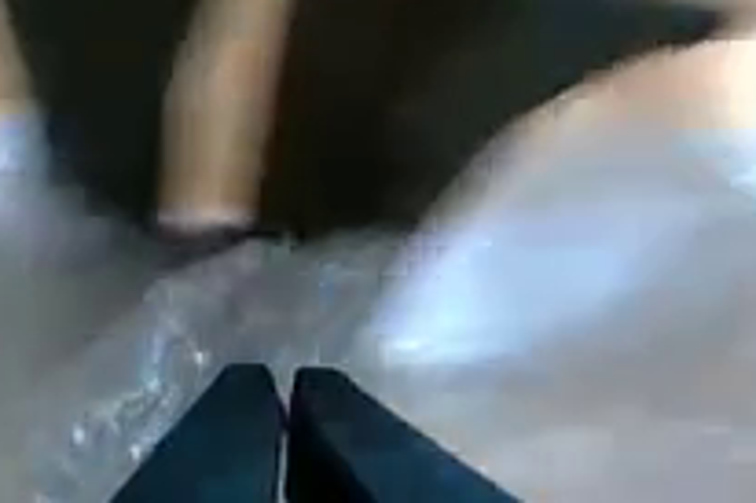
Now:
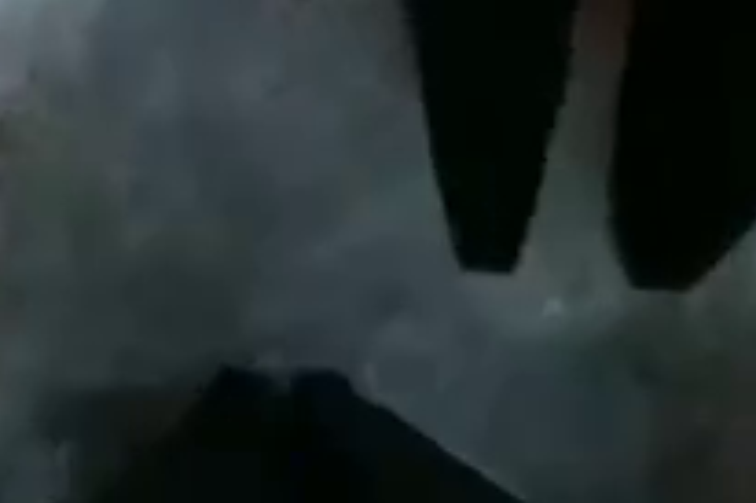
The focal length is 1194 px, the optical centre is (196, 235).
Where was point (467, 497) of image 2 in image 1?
on the gripper
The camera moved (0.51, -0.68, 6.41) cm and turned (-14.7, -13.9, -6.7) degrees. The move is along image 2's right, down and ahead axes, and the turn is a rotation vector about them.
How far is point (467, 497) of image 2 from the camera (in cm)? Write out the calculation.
In image 1: it moves with the camera, so can't triangulate
Depth by eye ≈ 7.8 cm
